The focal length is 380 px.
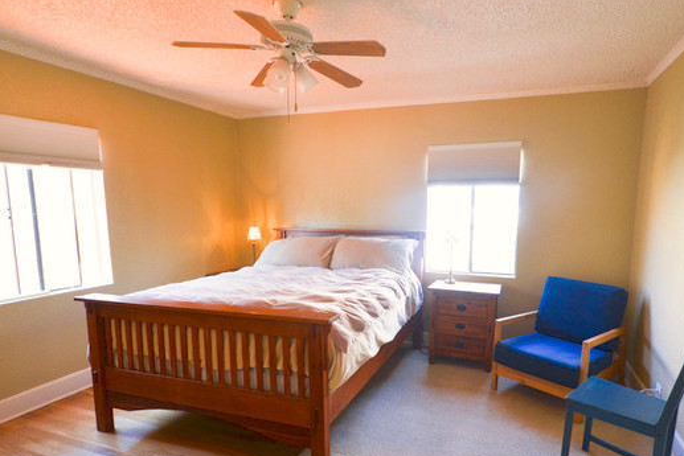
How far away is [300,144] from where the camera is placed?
430 cm

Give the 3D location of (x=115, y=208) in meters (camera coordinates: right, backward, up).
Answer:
(-1.90, -3.24, 0.16)

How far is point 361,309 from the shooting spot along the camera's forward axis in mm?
2301

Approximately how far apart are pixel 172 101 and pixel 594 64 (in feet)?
11.8

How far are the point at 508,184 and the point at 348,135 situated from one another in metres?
1.68

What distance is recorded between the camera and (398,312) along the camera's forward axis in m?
2.81

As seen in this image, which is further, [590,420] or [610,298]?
[610,298]

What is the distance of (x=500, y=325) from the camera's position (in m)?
2.87

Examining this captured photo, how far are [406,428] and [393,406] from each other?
10.8 inches

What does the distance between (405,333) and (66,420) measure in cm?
253

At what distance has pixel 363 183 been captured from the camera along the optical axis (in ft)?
13.3

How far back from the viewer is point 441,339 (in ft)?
10.9

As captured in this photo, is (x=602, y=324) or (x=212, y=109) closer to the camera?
(x=602, y=324)

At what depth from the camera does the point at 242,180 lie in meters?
4.62

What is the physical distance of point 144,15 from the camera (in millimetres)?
2160

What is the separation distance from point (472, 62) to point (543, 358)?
7.01 ft

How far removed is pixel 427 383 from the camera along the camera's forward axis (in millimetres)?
2938

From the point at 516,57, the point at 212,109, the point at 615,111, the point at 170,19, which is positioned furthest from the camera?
the point at 212,109

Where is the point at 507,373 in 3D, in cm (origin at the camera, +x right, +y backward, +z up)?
(122, -272, -108)

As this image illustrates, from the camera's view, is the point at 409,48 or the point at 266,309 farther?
the point at 409,48

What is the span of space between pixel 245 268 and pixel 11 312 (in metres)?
1.71

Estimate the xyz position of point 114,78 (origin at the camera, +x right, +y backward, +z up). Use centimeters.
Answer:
(-186, -321, 121)

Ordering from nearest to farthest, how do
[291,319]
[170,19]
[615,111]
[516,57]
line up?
[291,319] → [170,19] → [516,57] → [615,111]
